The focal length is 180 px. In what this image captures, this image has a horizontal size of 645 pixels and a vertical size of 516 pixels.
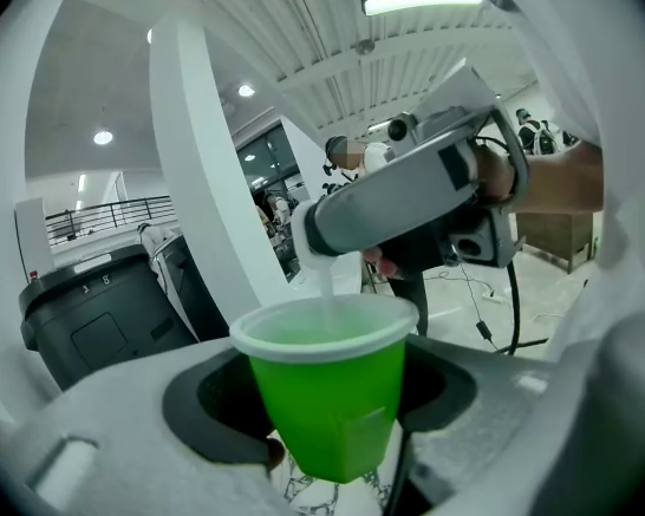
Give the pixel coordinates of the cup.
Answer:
(327, 396)

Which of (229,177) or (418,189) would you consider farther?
(229,177)

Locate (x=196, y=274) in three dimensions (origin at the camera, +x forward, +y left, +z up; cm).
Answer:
(77.4, 61.5, -8.6)

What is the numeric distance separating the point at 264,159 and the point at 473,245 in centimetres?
537.8

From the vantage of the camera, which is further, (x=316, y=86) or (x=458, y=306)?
(x=316, y=86)

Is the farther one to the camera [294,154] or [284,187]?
[284,187]

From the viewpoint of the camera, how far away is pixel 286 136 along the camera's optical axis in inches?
159.92

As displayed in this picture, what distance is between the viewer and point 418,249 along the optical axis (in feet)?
0.410

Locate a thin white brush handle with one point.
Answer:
(330, 278)

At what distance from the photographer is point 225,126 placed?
1.885 feet

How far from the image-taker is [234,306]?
2.073 feet

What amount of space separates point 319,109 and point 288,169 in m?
2.150

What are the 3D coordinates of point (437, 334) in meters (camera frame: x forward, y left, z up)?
(1.420, -1.059, -0.722)

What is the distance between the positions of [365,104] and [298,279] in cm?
340.9

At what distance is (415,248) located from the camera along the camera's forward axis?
12.4 cm

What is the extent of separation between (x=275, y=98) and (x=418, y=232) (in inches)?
95.60

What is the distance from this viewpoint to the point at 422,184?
0.063 m

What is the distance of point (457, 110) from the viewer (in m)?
0.074

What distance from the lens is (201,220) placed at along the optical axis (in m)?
0.537
